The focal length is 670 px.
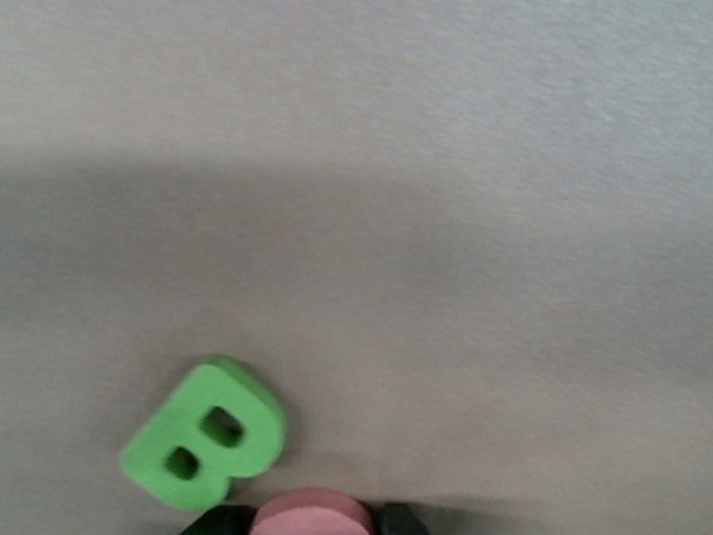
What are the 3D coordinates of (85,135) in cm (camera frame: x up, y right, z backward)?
(2.6, -5.4, -13.4)

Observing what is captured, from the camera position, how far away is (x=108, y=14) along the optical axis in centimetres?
13.1

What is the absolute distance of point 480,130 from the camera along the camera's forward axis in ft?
0.445

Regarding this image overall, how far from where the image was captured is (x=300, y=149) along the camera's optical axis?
0.136m

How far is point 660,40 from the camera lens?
133 millimetres

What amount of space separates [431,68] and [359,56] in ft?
0.048

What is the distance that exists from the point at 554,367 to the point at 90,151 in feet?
0.350

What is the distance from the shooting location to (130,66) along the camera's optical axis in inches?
5.21

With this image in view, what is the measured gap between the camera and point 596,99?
0.135m

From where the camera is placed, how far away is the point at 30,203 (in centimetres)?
13.6

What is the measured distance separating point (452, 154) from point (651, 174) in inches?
1.63

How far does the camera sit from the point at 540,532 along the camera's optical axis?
151 mm

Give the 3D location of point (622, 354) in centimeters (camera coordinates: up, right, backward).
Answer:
(-1.9, 5.7, -14.4)

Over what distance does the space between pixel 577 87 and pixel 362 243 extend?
53 mm

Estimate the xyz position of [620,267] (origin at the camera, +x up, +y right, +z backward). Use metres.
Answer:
(0.000, 0.056, -0.141)

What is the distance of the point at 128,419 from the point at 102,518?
0.082 ft

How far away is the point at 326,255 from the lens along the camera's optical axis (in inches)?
5.49
